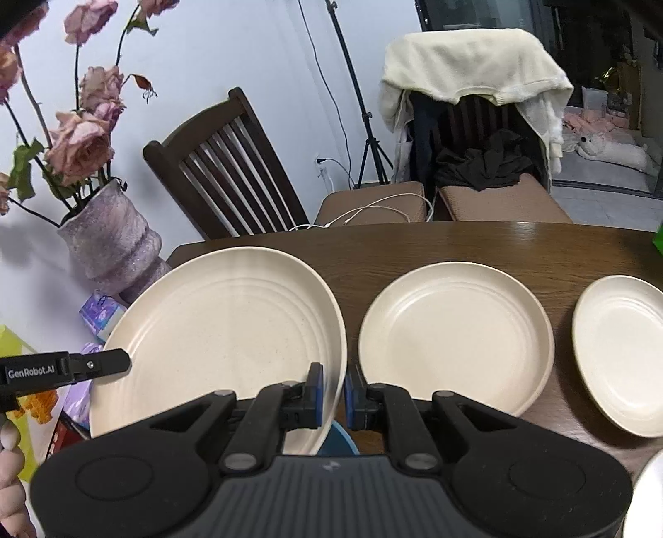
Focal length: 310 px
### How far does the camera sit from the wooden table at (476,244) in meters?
0.390

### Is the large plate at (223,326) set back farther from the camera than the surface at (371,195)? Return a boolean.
False

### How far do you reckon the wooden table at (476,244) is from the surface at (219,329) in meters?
0.350

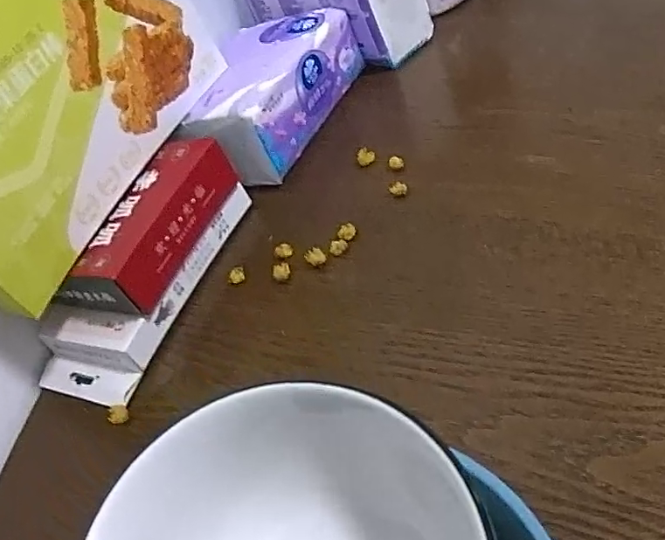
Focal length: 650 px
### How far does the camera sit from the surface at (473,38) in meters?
0.499

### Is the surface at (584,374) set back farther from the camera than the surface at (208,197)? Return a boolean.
False

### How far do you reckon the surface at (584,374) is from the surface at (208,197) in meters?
0.240

